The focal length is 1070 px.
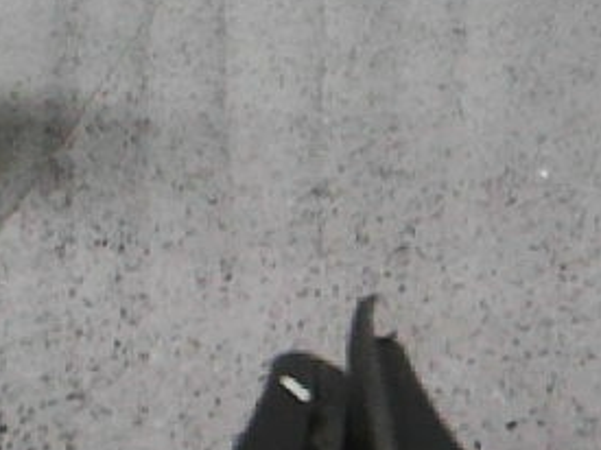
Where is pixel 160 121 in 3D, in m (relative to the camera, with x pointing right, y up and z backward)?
(-0.046, 0.034, -0.349)

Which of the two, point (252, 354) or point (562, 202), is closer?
point (252, 354)

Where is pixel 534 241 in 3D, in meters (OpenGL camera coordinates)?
(0.063, -0.004, -0.288)

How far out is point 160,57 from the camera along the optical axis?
0.393 metres

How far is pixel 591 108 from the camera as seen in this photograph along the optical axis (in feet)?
1.170

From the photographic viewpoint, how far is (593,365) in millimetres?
244

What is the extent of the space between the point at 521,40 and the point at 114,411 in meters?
0.240

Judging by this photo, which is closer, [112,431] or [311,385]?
[311,385]

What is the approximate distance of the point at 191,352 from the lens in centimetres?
24.9

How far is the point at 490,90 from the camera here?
368 mm

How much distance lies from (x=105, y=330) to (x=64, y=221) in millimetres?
51

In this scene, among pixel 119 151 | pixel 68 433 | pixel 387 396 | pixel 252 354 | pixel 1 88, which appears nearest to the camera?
pixel 387 396

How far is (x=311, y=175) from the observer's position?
31.8 cm

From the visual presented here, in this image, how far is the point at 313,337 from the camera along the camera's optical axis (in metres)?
0.254

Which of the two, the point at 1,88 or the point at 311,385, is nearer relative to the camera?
the point at 311,385

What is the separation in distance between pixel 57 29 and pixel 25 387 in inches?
8.30

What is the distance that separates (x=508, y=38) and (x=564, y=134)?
0.081 metres

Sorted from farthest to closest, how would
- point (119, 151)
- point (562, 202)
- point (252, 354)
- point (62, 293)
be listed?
1. point (119, 151)
2. point (562, 202)
3. point (62, 293)
4. point (252, 354)

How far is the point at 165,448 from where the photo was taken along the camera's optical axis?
0.224 m

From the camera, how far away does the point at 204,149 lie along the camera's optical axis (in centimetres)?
33.2

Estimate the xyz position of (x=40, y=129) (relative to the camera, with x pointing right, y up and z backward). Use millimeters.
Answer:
(-83, 30, -343)

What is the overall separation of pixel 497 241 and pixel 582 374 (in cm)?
5.6

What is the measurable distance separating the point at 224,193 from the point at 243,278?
43mm
